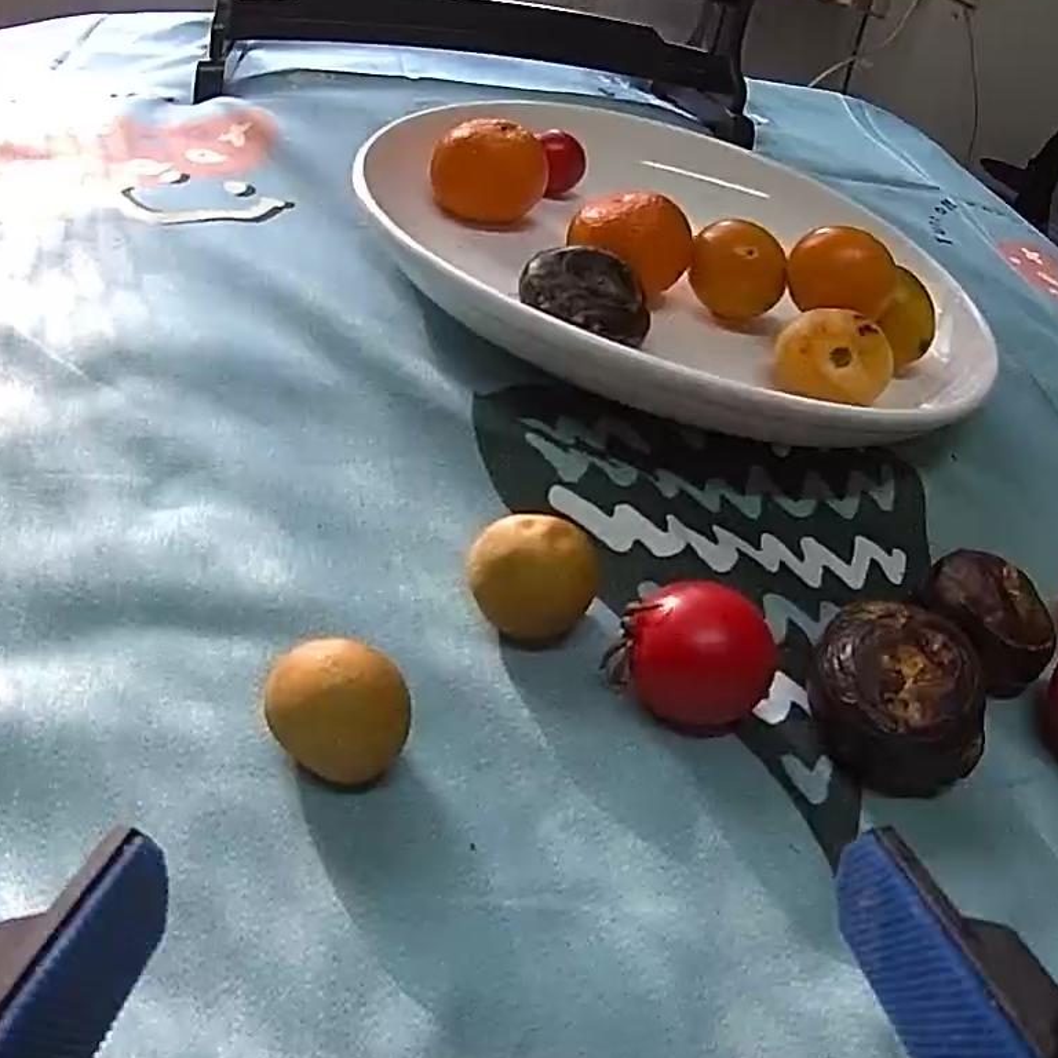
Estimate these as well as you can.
Measured from the camera, the farther of the red tomato and the round painted screen is the round painted screen.
The red tomato is approximately 33 millimetres in width.
In camera coordinates, the white plate has a depth of 226 millimetres.
